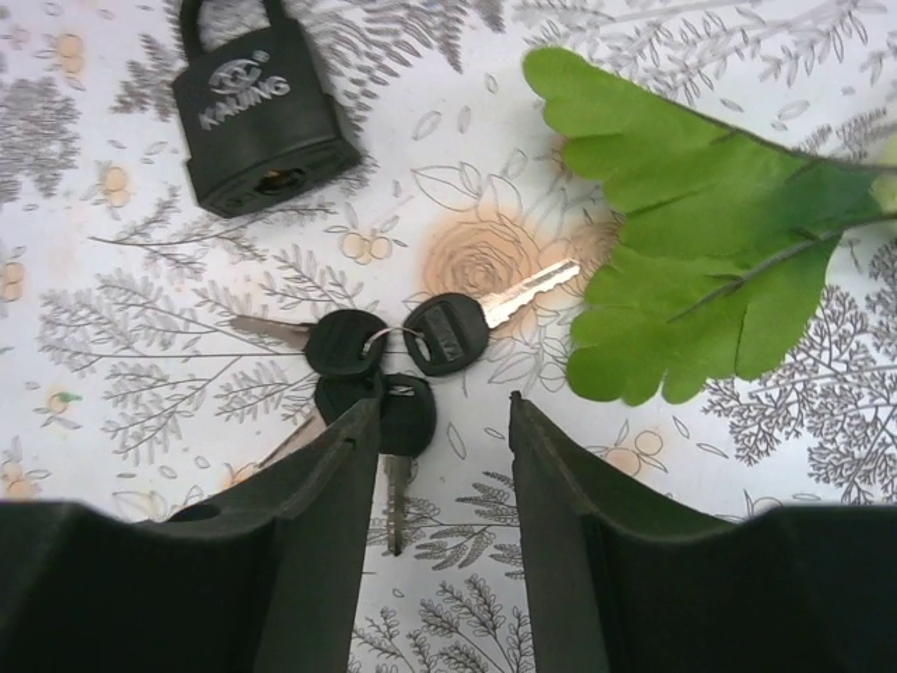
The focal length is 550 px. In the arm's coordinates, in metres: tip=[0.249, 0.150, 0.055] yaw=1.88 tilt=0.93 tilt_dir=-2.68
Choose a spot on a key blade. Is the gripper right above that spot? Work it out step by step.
Key blade: pixel (499, 304)
Going straight down, the gripper lands at: (470, 403)
Offset right in the image ≈ 0.011 m
Offset up in the image ≈ 0.033 m
Image right, in the arm's axes = (cos(yaw), sin(yaw)) = (cos(1.88), sin(1.88)) = (-0.304, 0.953)
Image up, in the arm's axes = (-sin(yaw), cos(yaw)) = (-0.953, -0.304)
Move = offset right * image right + offset up * image up = 0.011 * (-0.304, 0.953) + 0.033 * (-0.953, -0.304) = (-0.035, 0.000) m
Target = tip + move = (0.249, 0.150) + (-0.035, 0.000) = (0.214, 0.150) m
Distance to move = sqrt((-0.035)^2 + 0.000^2) = 0.035 m
Lined up (within 0.02 m)? 0.035 >= 0.02, so no
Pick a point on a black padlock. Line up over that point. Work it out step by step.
Black padlock: pixel (266, 126)
Going straight down, the gripper lands at: (470, 403)
Offset right in the image ≈ -0.060 m
Offset up in the image ≈ 0.088 m
Image right, in the arm's axes = (cos(yaw), sin(yaw)) = (cos(1.88), sin(1.88)) = (-0.304, 0.953)
Image up, in the arm's axes = (-sin(yaw), cos(yaw)) = (-0.953, -0.304)
Move = offset right * image right + offset up * image up = -0.060 * (-0.304, 0.953) + 0.088 * (-0.953, -0.304) = (-0.066, -0.084) m
Target = tip + move = (0.249, 0.150) + (-0.066, -0.084) = (0.183, 0.066) m
Distance to move = sqrt((-0.066)^2 + (-0.084)^2) = 0.107 m
Lined up before the move (within 0.02 m)? 0.107 >= 0.02, so no
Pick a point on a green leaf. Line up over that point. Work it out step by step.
Green leaf: pixel (705, 293)
Going straight down, the gripper lands at: (470, 403)
Offset right in the image ≈ 0.073 m
Offset up in the image ≈ 0.033 m
Image right, in the arm's axes = (cos(yaw), sin(yaw)) = (cos(1.88), sin(1.88)) = (-0.304, 0.953)
Image up, in the arm's axes = (-sin(yaw), cos(yaw)) = (-0.953, -0.304)
Move = offset right * image right + offset up * image up = 0.073 * (-0.304, 0.953) + 0.033 * (-0.953, -0.304) = (-0.054, 0.060) m
Target = tip + move = (0.249, 0.150) + (-0.054, 0.060) = (0.195, 0.210) m
Distance to move = sqrt((-0.054)^2 + 0.060^2) = 0.081 m
Lined up before the move (within 0.02 m)? 0.081 >= 0.02, so no
